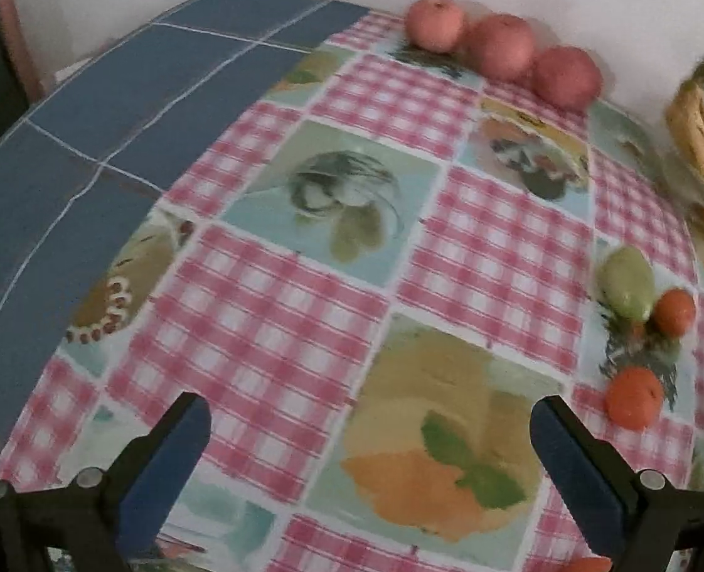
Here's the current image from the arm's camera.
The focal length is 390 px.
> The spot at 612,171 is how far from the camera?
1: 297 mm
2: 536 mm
1: 297 mm
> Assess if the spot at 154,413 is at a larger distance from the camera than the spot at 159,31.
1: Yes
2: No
2: No
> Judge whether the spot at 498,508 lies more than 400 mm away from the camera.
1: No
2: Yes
1: No
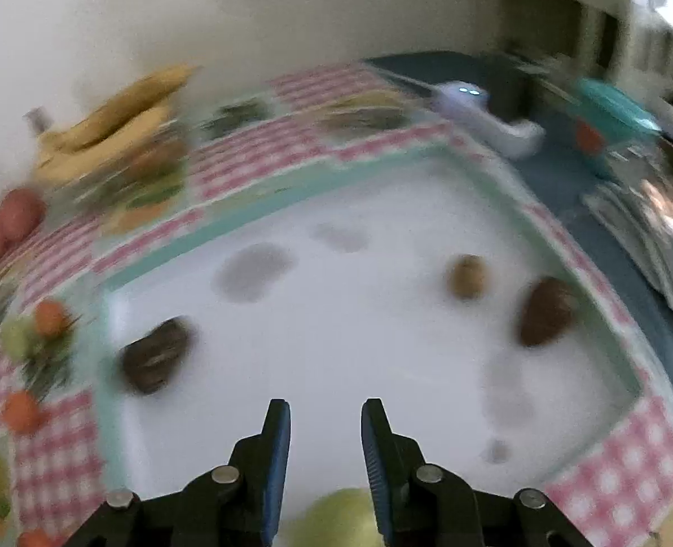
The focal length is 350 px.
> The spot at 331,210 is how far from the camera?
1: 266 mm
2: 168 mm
1: 266 mm
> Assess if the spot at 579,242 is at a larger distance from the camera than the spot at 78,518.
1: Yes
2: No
1: Yes
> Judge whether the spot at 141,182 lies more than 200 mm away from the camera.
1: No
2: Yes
2: Yes
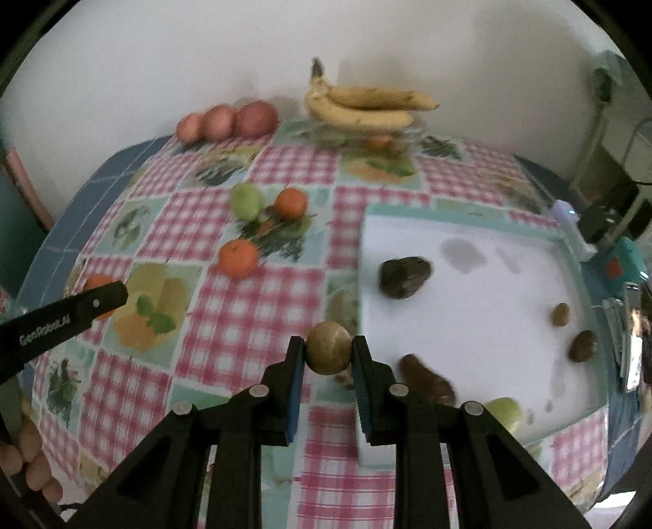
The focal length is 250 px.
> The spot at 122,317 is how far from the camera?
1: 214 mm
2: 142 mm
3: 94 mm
1: 214 mm
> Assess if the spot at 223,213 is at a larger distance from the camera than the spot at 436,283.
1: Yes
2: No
1: Yes
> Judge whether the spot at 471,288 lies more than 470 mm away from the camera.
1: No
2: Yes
1: No
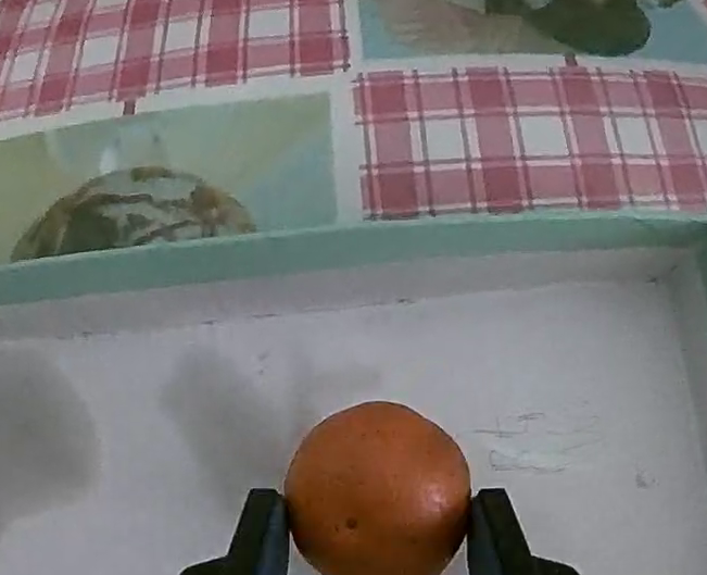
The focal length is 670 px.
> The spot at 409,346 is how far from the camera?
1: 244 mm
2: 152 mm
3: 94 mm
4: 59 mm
2: 152 mm
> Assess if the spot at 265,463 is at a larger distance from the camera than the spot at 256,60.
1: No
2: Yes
1: No
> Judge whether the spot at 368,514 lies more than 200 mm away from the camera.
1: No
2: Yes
1: No
